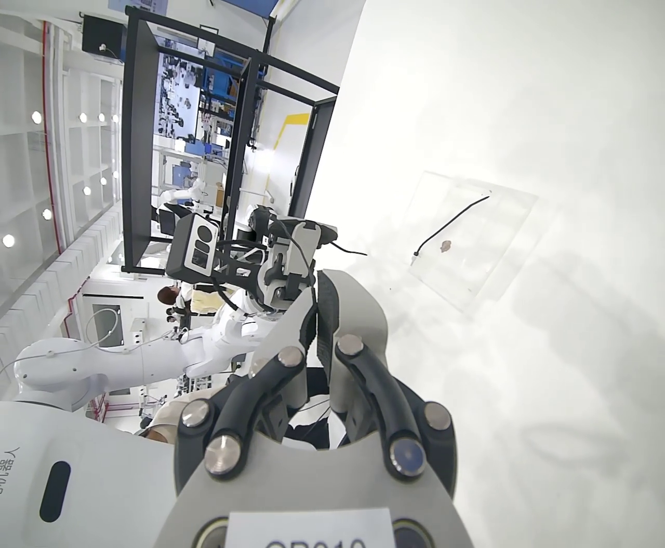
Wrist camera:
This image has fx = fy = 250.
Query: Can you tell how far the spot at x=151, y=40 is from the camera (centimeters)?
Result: 75.9
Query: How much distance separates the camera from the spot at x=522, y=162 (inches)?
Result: 8.2
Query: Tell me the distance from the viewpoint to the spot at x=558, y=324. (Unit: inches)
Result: 7.1
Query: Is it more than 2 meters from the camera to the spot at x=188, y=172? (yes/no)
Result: Yes
